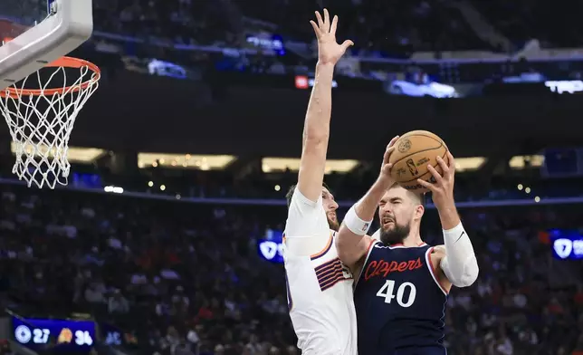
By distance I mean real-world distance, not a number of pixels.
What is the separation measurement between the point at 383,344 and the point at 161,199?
30317 mm

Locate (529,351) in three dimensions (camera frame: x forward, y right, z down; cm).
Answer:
(3139, 420, 308)

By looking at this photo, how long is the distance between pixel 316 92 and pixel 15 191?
2557 centimetres

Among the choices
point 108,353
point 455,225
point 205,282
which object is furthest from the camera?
point 205,282

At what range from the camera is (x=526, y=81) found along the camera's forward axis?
37.1 meters

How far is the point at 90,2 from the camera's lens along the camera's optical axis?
27.8ft

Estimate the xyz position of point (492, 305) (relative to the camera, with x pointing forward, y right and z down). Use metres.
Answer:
(34.94, 3.94, 2.52)

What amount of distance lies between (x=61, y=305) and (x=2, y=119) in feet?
12.5

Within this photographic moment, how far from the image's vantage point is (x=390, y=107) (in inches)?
1483

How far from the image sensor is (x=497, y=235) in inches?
1558

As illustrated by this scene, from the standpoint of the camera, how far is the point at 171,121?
121ft

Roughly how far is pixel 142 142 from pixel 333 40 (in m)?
30.5

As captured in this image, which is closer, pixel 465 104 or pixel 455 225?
pixel 455 225

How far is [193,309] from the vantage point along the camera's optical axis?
33.5 metres

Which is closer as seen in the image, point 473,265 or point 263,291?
point 473,265

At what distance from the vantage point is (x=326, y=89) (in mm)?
8219

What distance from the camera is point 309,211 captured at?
830 centimetres

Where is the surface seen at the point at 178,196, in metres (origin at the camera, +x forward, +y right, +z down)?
(38.84, -2.46, 0.41)

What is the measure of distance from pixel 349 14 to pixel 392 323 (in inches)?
1250

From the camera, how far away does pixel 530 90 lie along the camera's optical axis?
37.2 metres

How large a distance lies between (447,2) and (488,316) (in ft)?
32.8

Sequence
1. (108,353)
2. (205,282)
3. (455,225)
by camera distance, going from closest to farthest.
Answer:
(455,225) < (108,353) < (205,282)
